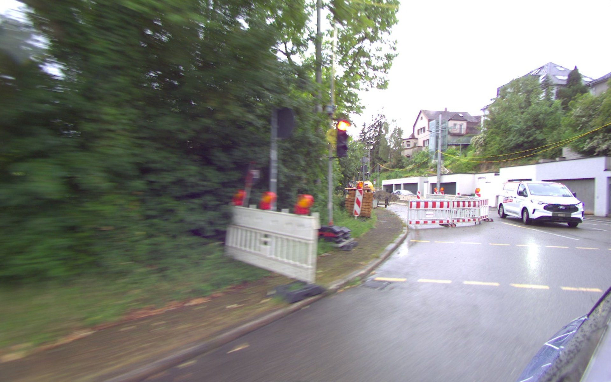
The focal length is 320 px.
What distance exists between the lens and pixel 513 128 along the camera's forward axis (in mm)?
39365

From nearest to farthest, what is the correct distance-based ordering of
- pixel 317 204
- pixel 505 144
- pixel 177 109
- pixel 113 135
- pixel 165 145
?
pixel 113 135, pixel 165 145, pixel 177 109, pixel 317 204, pixel 505 144

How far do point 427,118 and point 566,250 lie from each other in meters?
63.0

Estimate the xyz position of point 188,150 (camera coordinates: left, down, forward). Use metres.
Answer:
(2.05, -0.65, 5.73)

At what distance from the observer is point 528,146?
3615cm

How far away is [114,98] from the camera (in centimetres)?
452

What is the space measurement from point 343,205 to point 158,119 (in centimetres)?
955

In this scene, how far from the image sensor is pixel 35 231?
12.2ft

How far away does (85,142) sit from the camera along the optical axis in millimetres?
4473

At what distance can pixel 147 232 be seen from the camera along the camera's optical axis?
4.66 metres

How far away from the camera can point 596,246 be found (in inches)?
327

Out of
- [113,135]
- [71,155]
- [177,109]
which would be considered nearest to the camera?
[71,155]

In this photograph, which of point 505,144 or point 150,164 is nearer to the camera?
point 150,164

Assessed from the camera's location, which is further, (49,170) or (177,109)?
(177,109)

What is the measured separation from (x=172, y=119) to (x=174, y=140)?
0.44m

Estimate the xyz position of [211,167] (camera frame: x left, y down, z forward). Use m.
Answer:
(1.59, -0.33, 5.59)

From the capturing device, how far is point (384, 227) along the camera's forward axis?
36.3 ft

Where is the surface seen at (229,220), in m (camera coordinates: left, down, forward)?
(1.32, 0.58, 5.81)

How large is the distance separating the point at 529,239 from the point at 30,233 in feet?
37.5

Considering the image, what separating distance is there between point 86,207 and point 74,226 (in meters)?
0.47

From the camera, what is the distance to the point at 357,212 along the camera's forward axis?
12.6 meters

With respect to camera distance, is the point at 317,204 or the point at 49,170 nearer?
the point at 49,170

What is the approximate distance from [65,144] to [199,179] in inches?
73.4
